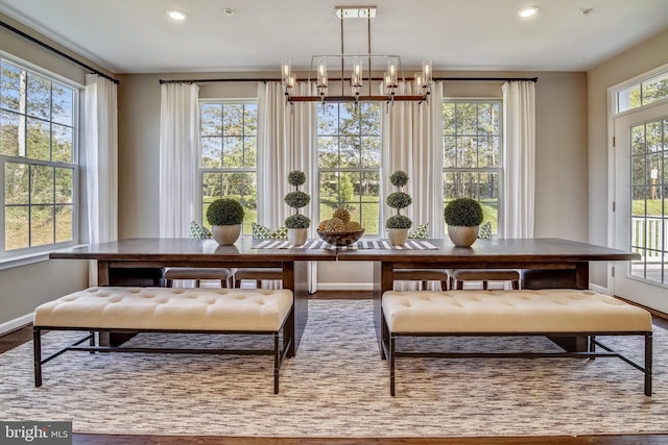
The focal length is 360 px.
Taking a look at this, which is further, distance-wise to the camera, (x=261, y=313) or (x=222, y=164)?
(x=222, y=164)

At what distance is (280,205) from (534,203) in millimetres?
3274

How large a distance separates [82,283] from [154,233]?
972 mm

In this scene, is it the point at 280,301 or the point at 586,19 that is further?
the point at 586,19

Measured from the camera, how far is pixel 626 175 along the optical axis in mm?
4047

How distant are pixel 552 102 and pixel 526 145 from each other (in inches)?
28.7

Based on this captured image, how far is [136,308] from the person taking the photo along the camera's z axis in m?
2.08

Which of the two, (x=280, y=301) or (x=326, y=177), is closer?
(x=280, y=301)

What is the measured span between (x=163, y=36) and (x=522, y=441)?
4.36 meters

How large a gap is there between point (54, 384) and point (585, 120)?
594cm

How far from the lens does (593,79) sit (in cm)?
449

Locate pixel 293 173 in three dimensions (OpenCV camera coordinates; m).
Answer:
(-0.32, -0.39, 2.87)

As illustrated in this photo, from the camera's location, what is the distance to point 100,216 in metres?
4.14

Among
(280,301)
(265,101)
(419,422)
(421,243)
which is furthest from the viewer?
(265,101)

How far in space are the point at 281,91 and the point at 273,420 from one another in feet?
12.7

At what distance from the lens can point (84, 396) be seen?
78.2 inches

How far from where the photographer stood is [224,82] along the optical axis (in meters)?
4.64

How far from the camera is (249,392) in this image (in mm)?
2035

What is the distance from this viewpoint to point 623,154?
160 inches

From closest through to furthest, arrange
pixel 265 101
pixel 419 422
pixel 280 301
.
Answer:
1. pixel 419 422
2. pixel 280 301
3. pixel 265 101

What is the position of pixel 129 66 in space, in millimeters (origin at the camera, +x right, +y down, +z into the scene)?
(-2515, -1930, 4398)

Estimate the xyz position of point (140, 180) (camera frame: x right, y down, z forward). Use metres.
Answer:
(-2.56, -0.55, 4.72)

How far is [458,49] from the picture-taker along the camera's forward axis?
13.0 ft
